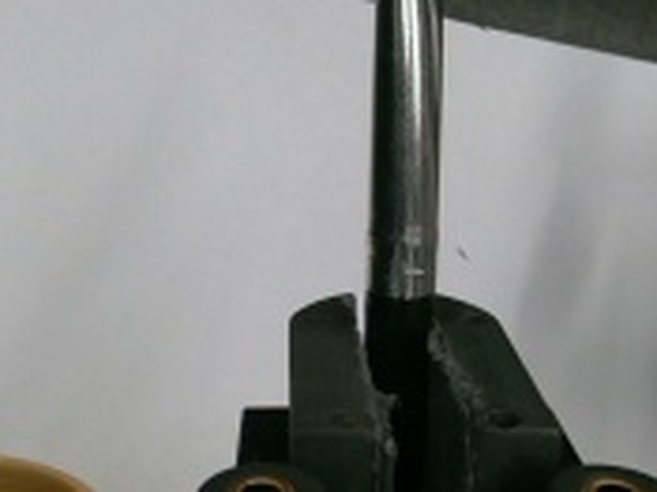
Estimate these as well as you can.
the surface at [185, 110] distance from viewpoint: 0.392 metres
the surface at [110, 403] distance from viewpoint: 0.304 metres
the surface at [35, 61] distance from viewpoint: 0.405 metres
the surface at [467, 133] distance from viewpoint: 0.394 metres
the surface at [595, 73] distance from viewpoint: 0.423 metres
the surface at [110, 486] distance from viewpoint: 0.286 metres
